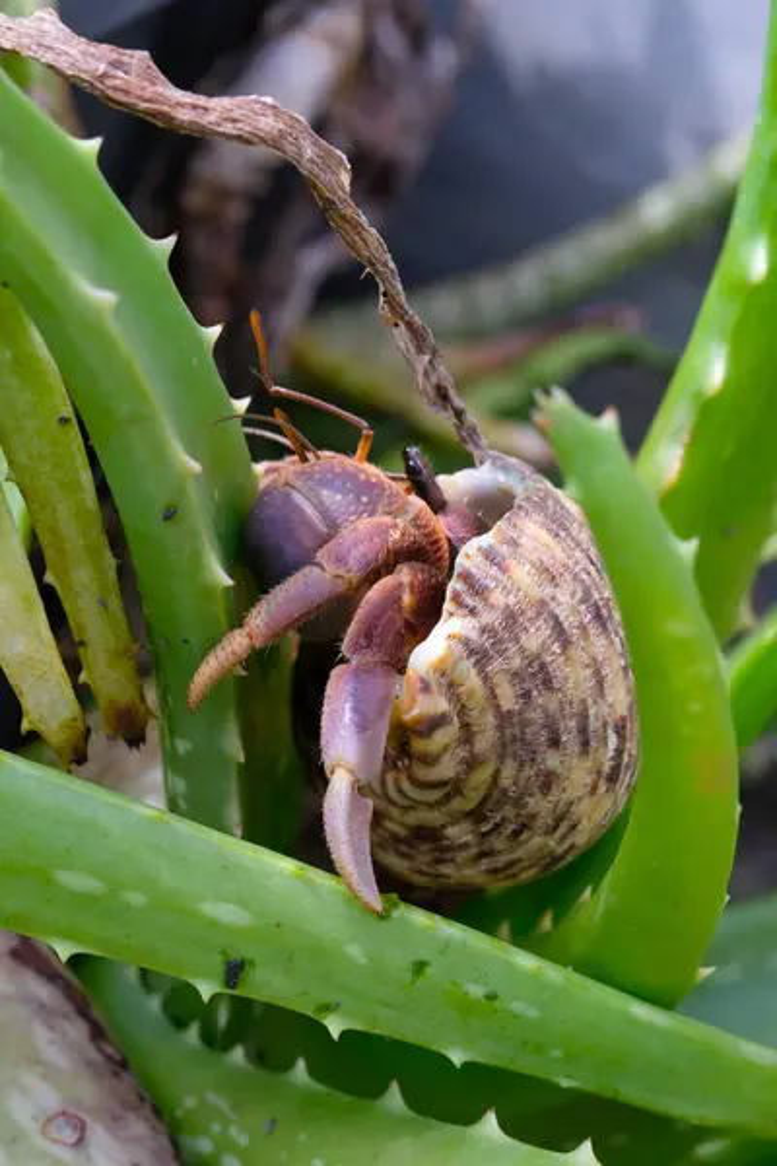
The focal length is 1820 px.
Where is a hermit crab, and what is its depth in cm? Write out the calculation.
Pixel: (445, 661)
Edges: (253, 317), (550, 871)
Span in the image = √((550 - 253)² + (871 - 317)²) = 629 px
Actual span ≈ 5.7 cm
Depth = focal length · actual span / span in the image = 1820 · 5.7 / 629 = 16.5 cm
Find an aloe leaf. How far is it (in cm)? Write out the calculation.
Pixel: (675, 735)
Edges: (610, 414), (675, 997)
Span in the image = √((675 - 610)² + (997 - 414)²) = 587 px
Actual span ≈ 5.3 cm
Depth = focal length · actual span / span in the image = 1820 · 5.3 / 587 = 16.4 cm
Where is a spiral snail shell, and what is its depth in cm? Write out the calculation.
Pixel: (509, 700)
Edges: (474, 887), (544, 479)
Span in the image = √((544 - 474)² + (887 - 479)²) = 414 px
Actual span ≈ 3.8 cm
Depth = focal length · actual span / span in the image = 1820 · 3.8 / 414 = 16.7 cm
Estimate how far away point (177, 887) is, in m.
0.146
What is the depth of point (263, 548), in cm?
16.6
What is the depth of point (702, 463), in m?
0.200
